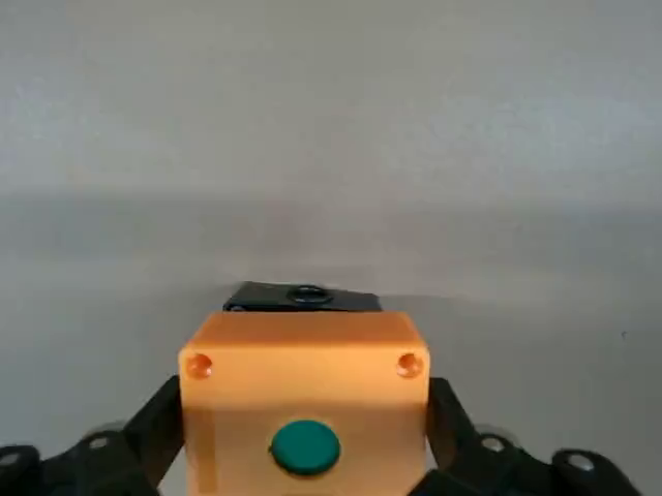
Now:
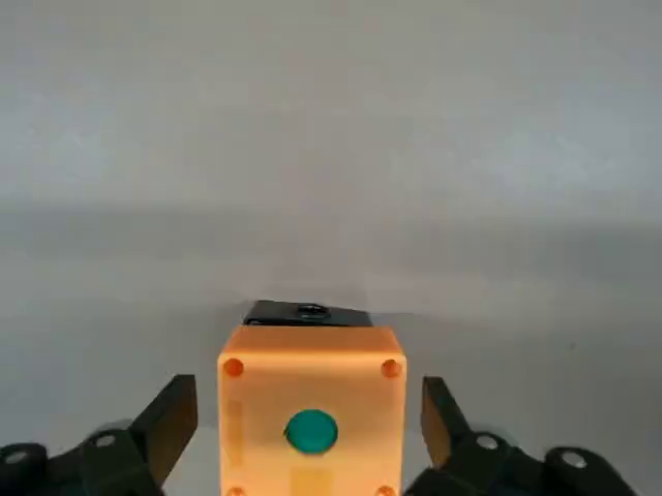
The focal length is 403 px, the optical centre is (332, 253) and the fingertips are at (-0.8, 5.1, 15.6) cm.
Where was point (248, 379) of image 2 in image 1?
[220, 381]
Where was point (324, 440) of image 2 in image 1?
[323, 459]
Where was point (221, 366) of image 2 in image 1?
[185, 364]
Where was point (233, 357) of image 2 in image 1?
[200, 352]
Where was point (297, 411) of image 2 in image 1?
[285, 422]
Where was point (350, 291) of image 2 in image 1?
[353, 273]
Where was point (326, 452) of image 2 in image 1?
[326, 473]
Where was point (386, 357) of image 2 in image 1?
[402, 350]
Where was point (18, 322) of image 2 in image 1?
out of view
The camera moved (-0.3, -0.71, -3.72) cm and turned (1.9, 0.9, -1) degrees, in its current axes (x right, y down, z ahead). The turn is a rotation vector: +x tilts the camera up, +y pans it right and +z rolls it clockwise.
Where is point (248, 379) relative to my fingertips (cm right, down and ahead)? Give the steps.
Match in image 1: (220, 381)
Lens distortion: small
Corrected for the turn = (220, 381) rotated by (-1.9, -0.9, 1) degrees = (209, 394)
Shift in x = 209 - 248 = -39 px
Pixels from centre = 209 - 332 = -123 px
Depth = (focal length × move right - pixels from centre × move ahead) / shift = (403 × (-0.3) - (-123) × (-3.72)) / (-39) = (-120.9 - 457.56) / (-39) = -578.46 / (-39) = 14.8 cm
Right of the camera = (x - centre x) × depth / focal length = (248 - 332) × 14.8 / 403 = -3.1 cm
Down from the camera = (y - centre y) × depth / focal length = (379 - 253) × 14.8 / 403 = 4.6 cm
From the fingertips = (right, down, depth) - fingertips = (-3.1, 4.6, 14.8) - (-0.8, 5.1, 15.6) = (-2.3, -0.5, -0.8) cm
Would the fingertips close on that exact spot? maybe
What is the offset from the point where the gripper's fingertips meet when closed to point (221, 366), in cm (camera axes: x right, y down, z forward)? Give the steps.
Match in image 1: (185, 364)
Lens distortion: small
Corrected for the turn = (185, 364) rotated by (-1.9, -0.9, 1) degrees = (174, 377)
Shift in x = 174 - 221 = -47 px
Pixels from centre = 174 - 332 = -158 px
Depth = (focal length × move right - pixels from centre × move ahead) / shift = (403 × (-0.3) - (-158) × (-3.72)) / (-47) = (-120.9 - 587.76) / (-47) = -708.66 / (-47) = 15.1 cm
Right of the camera = (x - centre x) × depth / focal length = (221 - 332) × 15.1 / 403 = -4.2 cm
Down from the camera = (y - centre y) × depth / focal length = (366 - 253) × 15.1 / 403 = 4.2 cm
From the fingertips = (right, down, depth) - fingertips = (-4.2, 4.2, 15.1) - (-0.8, 5.1, 15.6) = (-3.4, -0.9, -0.5) cm
Would the fingertips close on that exact spot? maybe
